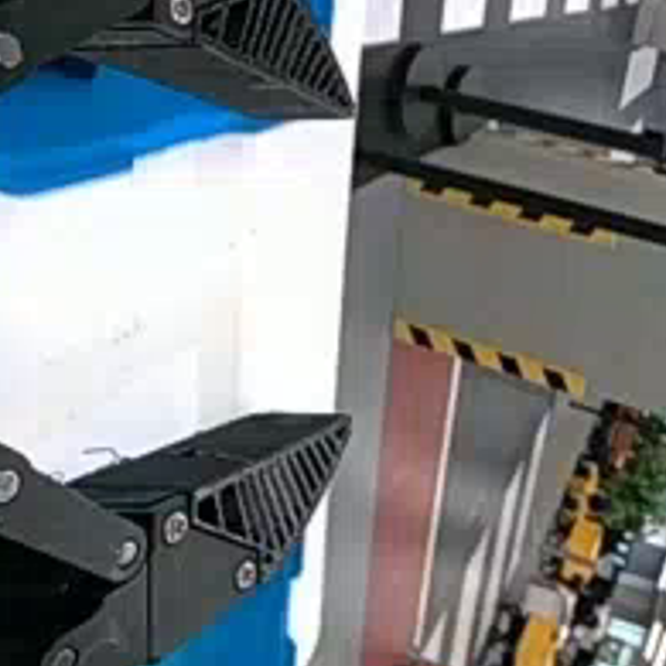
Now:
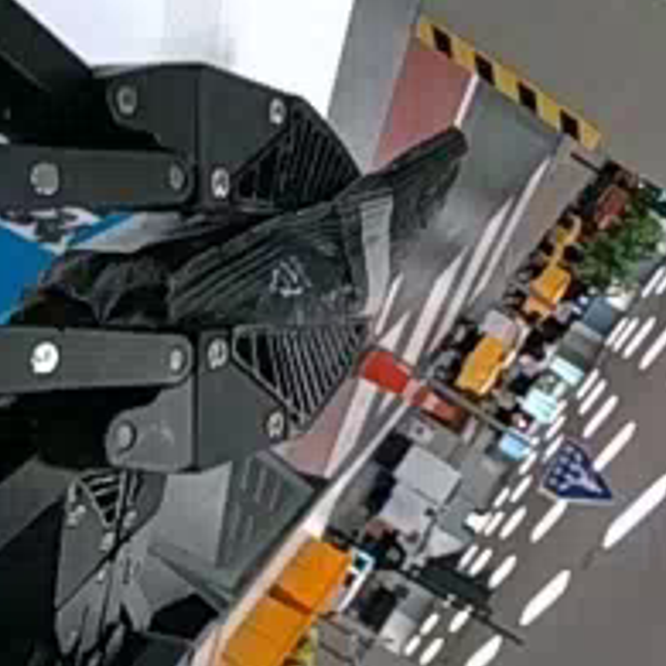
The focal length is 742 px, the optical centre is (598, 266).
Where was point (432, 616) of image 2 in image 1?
out of view
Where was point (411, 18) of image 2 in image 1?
[388, 323]
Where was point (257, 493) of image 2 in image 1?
out of view
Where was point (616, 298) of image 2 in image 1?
[655, 536]
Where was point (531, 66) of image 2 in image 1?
[505, 336]
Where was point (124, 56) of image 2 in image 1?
[171, 440]
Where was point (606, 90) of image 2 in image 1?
[579, 338]
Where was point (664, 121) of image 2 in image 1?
[639, 351]
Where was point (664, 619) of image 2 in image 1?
out of view
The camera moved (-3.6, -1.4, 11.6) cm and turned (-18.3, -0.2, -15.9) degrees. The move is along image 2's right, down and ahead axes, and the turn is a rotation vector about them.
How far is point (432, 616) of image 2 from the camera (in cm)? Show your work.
Same point in image 1: out of view, so can't triangulate
Depth ≈ 825.5 cm
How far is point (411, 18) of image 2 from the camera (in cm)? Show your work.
Same point in image 1: (388, 323)
Lens distortion: small
Corrected for the turn = (388, 323) rotated by (18.3, 0.2, 15.9) degrees = (408, 22)
Parallax in y = 22 − 18 = 4 px, too small to triangulate
Depth ≈ 265.4 cm
